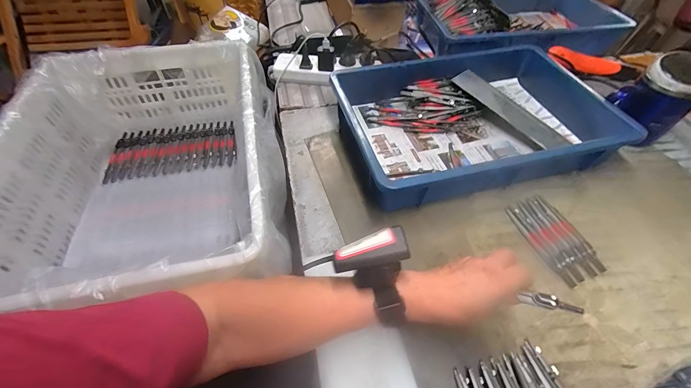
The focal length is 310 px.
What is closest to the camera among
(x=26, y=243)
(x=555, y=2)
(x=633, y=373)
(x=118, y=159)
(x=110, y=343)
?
(x=110, y=343)

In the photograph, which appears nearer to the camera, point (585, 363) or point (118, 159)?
point (585, 363)

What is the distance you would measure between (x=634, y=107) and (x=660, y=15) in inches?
64.33

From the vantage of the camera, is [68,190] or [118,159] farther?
[118,159]

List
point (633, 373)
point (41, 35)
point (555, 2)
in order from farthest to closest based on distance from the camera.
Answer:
point (41, 35), point (555, 2), point (633, 373)

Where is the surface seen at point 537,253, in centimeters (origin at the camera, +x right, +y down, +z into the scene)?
(25.7, 8.0, 42.1)

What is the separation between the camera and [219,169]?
24.36 inches

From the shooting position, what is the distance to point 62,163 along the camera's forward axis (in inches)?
20.99

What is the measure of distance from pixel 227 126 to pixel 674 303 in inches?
30.91

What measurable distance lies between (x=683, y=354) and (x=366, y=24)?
0.755 metres

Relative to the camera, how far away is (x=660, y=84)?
0.495 m

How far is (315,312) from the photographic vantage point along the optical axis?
277 millimetres

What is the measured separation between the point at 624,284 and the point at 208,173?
2.219 ft

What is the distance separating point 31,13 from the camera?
115.6 cm

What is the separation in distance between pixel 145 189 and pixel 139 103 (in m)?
0.181

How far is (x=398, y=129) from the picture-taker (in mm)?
570

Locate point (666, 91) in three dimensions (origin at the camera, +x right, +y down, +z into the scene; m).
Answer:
(0.505, -0.162, 0.497)

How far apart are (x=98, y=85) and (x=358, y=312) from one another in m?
0.636

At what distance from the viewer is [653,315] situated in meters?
0.380

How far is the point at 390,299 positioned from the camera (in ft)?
0.925

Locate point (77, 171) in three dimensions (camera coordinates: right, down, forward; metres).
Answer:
(-0.480, -0.041, 0.563)

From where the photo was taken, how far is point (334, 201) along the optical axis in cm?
47.6
